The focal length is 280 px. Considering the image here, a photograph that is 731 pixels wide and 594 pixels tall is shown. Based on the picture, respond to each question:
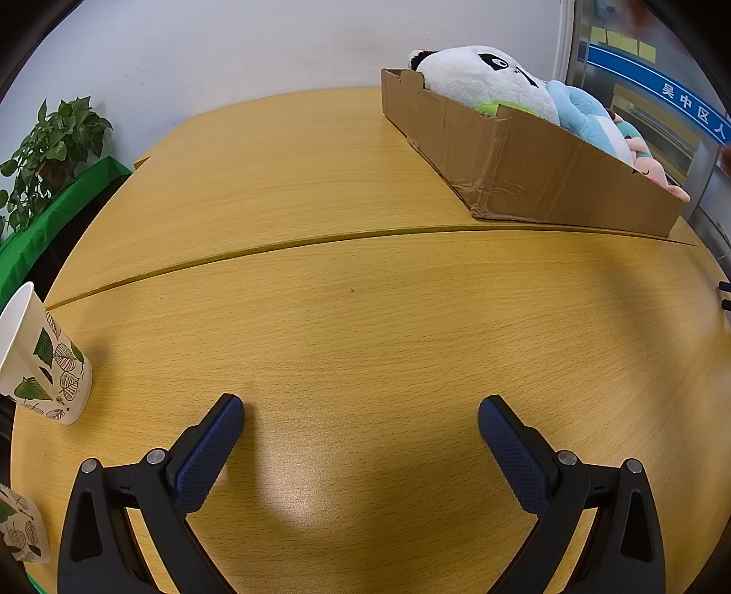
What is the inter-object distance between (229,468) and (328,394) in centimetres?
5.5

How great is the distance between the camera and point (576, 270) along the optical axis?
165mm

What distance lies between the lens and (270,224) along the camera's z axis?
18.8cm

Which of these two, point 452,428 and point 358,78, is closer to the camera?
point 452,428

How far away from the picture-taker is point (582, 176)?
0.511 feet

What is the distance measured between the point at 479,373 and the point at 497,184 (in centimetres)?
12.8

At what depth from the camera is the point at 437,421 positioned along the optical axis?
0.109 m

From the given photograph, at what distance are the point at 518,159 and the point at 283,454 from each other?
213 millimetres

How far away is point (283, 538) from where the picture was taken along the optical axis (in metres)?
0.080

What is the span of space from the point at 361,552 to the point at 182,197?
0.314 meters

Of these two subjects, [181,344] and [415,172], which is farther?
[415,172]

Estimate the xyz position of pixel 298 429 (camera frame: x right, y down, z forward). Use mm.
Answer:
(-26, 47, 107)

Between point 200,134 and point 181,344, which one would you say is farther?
point 200,134

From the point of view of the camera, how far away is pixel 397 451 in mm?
103

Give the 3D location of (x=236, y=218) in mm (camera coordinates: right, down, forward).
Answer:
(-98, -75, 195)

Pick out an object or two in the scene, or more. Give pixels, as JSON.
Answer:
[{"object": "wall", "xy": [228, 50]}, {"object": "potted plant", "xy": [50, 151]}]

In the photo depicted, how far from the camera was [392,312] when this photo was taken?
143 millimetres

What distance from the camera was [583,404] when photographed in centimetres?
10.7
